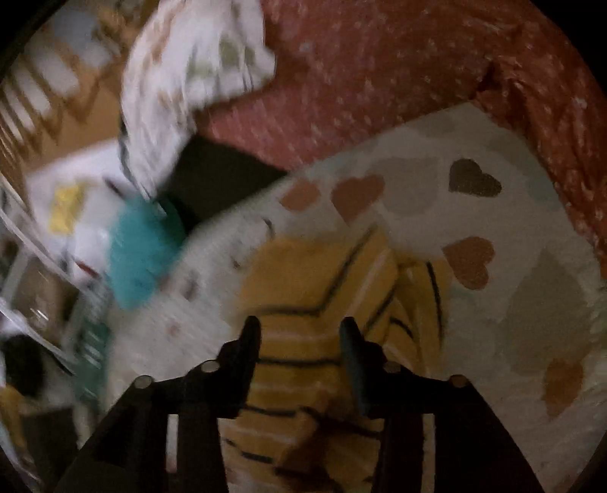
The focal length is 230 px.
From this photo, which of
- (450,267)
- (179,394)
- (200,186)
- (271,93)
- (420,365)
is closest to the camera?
(179,394)

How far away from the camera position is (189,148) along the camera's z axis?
43.8 centimetres

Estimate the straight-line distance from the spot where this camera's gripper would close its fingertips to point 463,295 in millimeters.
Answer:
160

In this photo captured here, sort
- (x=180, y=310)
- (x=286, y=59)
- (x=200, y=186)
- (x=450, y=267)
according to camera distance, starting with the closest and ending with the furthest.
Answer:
1. (x=450, y=267)
2. (x=286, y=59)
3. (x=180, y=310)
4. (x=200, y=186)

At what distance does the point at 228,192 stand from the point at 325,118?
0.965ft

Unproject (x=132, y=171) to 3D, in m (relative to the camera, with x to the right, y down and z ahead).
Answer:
(-0.381, -0.203, 0.400)

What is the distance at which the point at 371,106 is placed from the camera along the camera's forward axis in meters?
0.33

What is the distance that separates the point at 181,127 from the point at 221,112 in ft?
0.27

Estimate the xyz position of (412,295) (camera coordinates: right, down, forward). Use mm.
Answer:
(100, 32, 191)

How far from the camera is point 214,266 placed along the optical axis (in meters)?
0.46

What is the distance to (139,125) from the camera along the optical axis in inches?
12.73

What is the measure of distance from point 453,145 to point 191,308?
1.801 feet

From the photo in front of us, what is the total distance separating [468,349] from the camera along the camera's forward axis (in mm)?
153

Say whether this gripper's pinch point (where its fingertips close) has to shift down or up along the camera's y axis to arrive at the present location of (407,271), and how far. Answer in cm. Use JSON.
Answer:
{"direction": "up", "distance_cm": 2.6}

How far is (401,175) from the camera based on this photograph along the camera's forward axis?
0.29 meters

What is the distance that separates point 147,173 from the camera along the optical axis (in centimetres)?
39.3

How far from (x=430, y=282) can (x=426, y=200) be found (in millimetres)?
112

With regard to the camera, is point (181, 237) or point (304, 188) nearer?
point (304, 188)

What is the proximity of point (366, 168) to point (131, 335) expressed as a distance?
2.514 ft

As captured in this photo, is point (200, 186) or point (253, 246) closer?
point (253, 246)

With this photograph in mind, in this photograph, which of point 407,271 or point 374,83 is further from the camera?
point 374,83

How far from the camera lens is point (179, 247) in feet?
1.95

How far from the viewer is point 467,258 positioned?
7.51 inches

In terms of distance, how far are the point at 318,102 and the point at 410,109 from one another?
0.16m

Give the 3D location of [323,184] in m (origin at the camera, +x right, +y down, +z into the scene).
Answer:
(0.039, -0.128, 0.379)

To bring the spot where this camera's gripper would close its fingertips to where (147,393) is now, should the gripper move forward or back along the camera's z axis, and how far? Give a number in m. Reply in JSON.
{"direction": "back", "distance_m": 0.071}

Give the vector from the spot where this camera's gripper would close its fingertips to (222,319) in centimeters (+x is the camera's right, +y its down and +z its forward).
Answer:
(-12.6, 5.7, 22.3)
